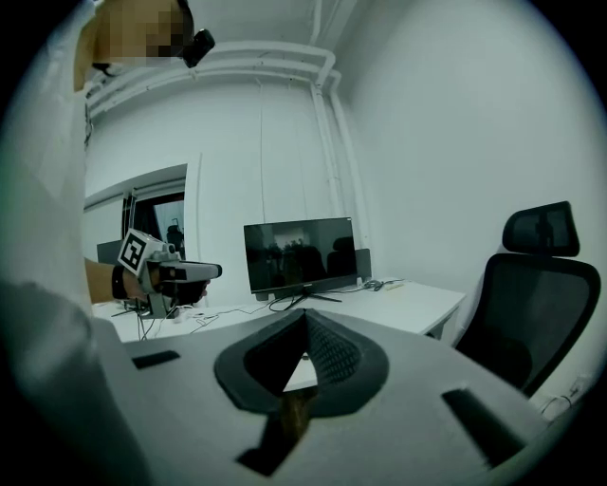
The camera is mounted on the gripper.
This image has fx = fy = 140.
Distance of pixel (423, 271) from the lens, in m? Somewhere near 0.775 metres.
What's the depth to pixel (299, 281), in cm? Its depth is about 76.7 centimetres.
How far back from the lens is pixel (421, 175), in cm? 71.3 centimetres, roughly.
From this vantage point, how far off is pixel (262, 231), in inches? Roughly 29.4 inches.
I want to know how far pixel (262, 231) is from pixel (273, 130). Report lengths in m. About 0.938 metres apart.
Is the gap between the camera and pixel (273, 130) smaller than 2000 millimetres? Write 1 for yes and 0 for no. 1
